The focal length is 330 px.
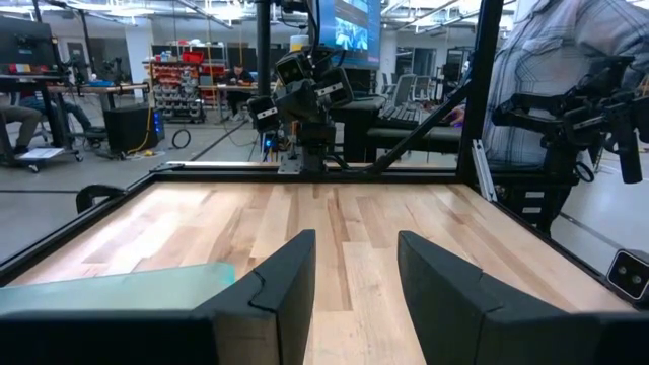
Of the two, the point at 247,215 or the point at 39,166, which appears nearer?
the point at 247,215

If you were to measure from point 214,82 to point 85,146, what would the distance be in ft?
4.93

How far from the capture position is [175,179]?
0.54m

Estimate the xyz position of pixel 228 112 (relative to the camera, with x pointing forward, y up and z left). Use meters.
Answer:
(4.061, 0.912, 1.223)

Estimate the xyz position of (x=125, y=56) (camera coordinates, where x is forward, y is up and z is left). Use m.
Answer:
(3.783, 1.506, 2.353)

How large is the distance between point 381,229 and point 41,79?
3818mm

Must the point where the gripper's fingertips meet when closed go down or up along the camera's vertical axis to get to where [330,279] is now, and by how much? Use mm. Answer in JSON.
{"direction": "down", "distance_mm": 74}

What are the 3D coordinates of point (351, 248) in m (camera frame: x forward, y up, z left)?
(0.373, -0.072, -0.027)

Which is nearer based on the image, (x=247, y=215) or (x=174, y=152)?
(x=247, y=215)

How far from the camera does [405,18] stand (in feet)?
10.30

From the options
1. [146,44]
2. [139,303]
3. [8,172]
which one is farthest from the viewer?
[146,44]

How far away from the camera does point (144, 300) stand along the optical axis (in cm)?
29.3

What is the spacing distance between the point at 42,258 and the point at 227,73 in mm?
3921

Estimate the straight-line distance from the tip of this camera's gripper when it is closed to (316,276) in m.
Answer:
0.23

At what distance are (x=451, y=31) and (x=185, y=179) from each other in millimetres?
3370

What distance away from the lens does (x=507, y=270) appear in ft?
1.11

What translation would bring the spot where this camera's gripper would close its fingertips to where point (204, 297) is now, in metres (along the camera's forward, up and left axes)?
(0.189, -0.083, 0.123)

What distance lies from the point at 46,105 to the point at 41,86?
17.3cm

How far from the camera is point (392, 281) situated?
0.33 meters

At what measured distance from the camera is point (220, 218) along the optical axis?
0.43m

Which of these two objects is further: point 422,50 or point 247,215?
point 422,50

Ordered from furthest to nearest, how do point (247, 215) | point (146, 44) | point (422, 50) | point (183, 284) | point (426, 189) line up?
point (146, 44) > point (422, 50) > point (426, 189) > point (247, 215) > point (183, 284)

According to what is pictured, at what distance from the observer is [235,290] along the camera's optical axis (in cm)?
6.6

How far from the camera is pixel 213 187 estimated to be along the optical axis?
1.675 feet

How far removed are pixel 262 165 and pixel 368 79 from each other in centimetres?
59.7

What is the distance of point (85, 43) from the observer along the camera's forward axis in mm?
3592

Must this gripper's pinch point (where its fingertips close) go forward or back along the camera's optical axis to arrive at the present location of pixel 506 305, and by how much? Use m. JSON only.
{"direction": "back", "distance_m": 0.050}
